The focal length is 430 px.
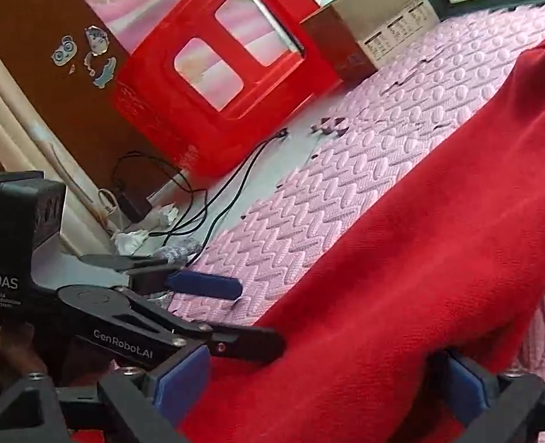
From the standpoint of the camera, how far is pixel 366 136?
446 millimetres

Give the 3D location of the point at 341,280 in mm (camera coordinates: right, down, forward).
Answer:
(38, 33, 235)

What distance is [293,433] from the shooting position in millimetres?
128

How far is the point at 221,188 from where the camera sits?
66.1cm

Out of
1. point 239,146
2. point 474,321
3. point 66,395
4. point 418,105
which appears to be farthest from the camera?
point 239,146

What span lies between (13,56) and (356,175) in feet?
3.469

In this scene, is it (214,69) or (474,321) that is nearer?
(474,321)

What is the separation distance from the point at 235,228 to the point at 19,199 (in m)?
0.308

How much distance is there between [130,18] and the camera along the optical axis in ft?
3.566

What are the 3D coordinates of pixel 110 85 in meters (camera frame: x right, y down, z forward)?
(-0.444, -0.368, 1.065)

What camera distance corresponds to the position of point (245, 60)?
3.525 ft

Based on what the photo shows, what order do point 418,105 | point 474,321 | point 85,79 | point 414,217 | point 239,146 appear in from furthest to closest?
point 85,79 > point 239,146 > point 418,105 > point 414,217 > point 474,321

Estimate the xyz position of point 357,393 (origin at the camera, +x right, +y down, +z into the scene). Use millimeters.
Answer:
(26, 54, 126)

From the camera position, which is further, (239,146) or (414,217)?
(239,146)

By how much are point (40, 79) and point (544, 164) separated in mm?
1185

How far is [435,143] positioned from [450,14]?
473mm

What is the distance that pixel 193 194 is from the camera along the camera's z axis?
0.807 meters

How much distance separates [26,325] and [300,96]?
67.1 centimetres

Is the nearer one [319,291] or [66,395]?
[66,395]

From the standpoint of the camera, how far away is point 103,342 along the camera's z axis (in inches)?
7.67

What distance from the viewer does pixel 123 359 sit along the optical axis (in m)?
0.194

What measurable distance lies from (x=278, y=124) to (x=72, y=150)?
0.622m

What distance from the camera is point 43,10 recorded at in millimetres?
954
